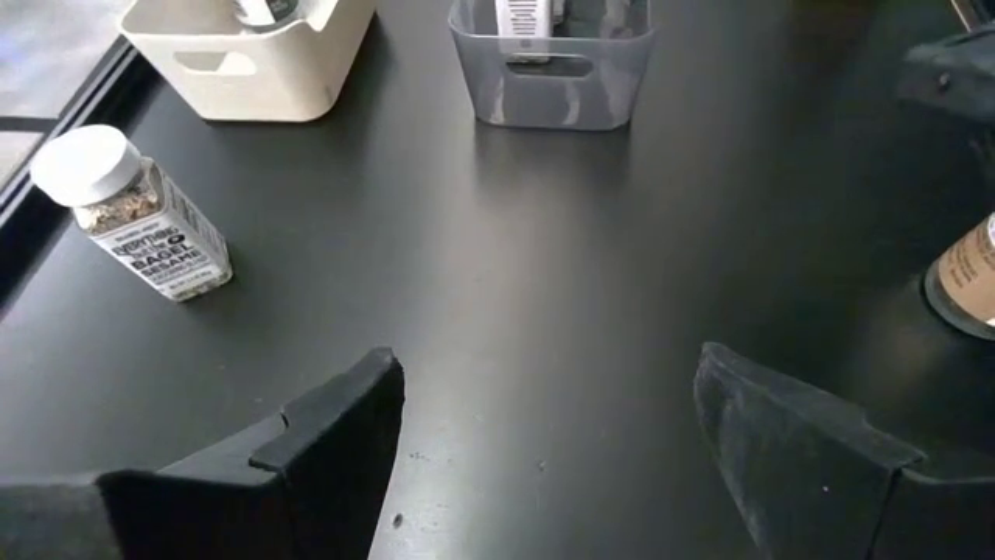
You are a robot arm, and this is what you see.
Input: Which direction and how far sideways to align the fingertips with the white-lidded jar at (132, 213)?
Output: left: 20.9 centimeters
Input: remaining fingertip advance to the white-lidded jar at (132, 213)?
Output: 16.7 centimeters
